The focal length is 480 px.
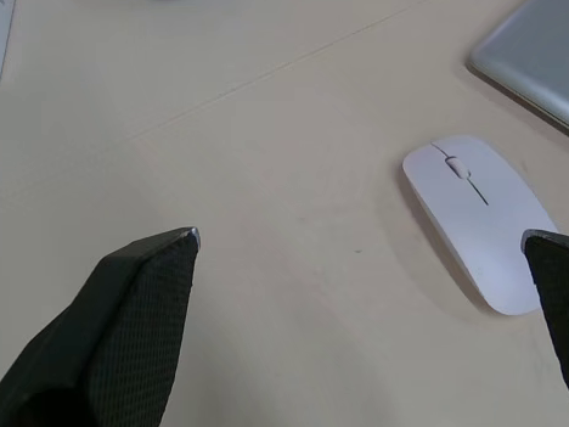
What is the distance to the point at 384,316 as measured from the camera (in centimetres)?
24.7

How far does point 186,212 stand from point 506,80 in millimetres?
218

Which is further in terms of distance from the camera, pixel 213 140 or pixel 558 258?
pixel 213 140

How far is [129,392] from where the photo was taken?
6.8 centimetres

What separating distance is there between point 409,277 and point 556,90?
15.1cm

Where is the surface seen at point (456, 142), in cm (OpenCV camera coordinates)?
(10.2, -4.2, 27.7)

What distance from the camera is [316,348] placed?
243 mm

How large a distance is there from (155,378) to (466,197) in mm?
217

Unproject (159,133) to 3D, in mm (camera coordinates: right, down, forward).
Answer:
(-83, -54, 324)

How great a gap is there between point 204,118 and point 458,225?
179 mm

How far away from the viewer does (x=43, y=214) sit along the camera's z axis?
0.305m

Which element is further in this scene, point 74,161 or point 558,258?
point 74,161

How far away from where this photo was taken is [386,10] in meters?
0.351

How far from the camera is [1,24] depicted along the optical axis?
36.5 centimetres

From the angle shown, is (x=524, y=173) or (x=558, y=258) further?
(x=524, y=173)

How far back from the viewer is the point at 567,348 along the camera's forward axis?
82mm

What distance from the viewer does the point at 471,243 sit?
0.807 feet
